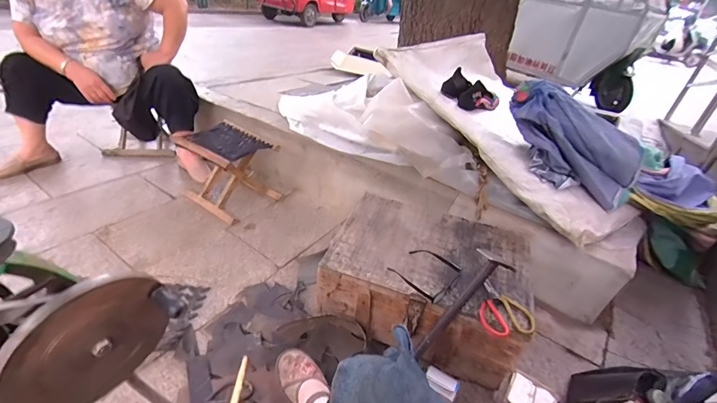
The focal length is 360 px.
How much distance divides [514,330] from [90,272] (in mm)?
1203

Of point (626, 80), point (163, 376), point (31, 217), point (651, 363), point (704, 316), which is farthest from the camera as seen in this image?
point (626, 80)

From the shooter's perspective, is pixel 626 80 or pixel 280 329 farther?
pixel 626 80

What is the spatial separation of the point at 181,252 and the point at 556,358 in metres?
1.186

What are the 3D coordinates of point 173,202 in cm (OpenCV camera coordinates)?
(-74.0, 0.6, 143.3)

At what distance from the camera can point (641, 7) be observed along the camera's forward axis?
1.786 m

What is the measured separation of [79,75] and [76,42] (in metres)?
0.114

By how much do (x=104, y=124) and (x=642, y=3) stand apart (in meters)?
2.841

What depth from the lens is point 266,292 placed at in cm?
106.8

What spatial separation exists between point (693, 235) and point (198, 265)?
1.583 m

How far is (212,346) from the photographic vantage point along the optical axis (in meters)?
0.925

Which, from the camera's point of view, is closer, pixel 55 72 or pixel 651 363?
pixel 651 363

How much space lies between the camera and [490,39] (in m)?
1.619

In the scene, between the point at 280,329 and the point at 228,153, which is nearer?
the point at 280,329

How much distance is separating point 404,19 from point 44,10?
1.371 metres

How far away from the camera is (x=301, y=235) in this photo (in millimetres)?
1363

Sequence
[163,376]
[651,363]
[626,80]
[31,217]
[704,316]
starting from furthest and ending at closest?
[626,80]
[31,217]
[704,316]
[651,363]
[163,376]

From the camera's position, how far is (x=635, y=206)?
1.030 m

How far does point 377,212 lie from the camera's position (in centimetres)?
107.1

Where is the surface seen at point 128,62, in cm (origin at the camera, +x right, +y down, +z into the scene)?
(-89.4, -54.0, 139.1)

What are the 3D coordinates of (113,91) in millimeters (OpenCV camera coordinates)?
(-956, -430, 1393)

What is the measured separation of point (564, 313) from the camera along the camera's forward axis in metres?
1.075

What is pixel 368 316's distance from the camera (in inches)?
35.51
